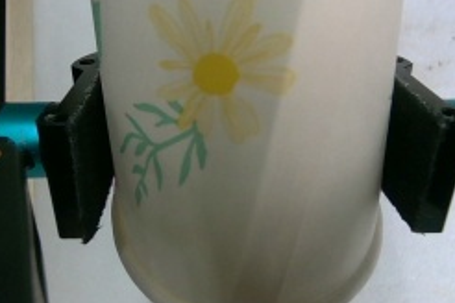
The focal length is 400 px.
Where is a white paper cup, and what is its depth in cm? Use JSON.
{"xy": [230, 80], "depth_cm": 6.7}
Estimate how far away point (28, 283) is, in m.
0.049
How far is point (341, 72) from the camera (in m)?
0.069
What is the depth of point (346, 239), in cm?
8.3
